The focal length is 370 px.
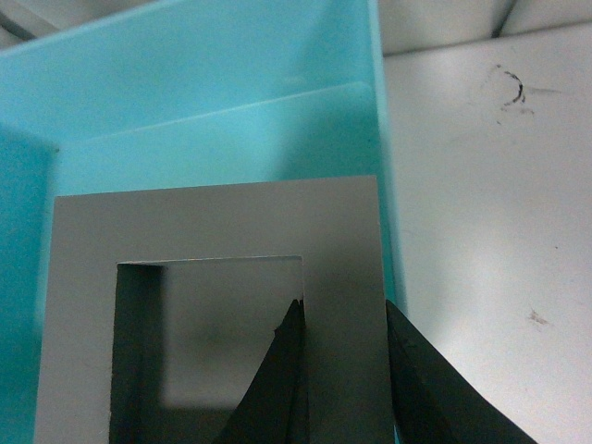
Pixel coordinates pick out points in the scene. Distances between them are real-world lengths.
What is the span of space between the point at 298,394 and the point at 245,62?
8.68 inches

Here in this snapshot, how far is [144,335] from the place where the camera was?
105 millimetres

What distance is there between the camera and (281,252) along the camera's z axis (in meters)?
0.091

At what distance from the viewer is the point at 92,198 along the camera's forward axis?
0.098 m

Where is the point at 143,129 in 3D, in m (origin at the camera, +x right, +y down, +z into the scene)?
(-0.132, -0.084, 0.316)

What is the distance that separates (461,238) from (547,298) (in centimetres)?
5.8

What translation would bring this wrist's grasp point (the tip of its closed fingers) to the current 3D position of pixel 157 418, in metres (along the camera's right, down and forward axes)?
(-0.047, 0.032, 0.003)

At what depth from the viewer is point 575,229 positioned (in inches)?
8.40

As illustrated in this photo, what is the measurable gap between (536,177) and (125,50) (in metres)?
0.264

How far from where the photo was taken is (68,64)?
235 mm

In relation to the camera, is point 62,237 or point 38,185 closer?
point 62,237

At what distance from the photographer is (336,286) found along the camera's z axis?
0.089m

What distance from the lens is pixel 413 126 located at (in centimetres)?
25.0

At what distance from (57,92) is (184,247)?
0.805 feet

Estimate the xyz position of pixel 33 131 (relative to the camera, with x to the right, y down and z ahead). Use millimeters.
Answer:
(-230, -83, 319)

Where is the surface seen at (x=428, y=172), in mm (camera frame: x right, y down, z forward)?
(87, -36, 242)

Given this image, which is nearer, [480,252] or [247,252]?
[247,252]

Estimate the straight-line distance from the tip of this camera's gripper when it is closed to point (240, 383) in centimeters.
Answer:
3.3

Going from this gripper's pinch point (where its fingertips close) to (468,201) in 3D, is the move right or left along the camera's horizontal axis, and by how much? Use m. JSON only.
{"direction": "right", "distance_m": 0.101}

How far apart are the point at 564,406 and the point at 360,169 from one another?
18.1 cm

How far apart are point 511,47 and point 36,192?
0.393 meters

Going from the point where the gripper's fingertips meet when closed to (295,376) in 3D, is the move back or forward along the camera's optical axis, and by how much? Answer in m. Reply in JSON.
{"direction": "back", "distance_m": 0.028}

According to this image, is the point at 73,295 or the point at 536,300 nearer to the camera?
the point at 73,295

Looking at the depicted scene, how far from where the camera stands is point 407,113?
253mm

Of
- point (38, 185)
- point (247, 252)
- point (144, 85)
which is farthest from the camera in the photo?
point (38, 185)

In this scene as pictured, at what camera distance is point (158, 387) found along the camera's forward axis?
0.105 m

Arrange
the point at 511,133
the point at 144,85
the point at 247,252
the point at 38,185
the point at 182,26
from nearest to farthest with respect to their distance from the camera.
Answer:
the point at 247,252 → the point at 182,26 → the point at 511,133 → the point at 144,85 → the point at 38,185
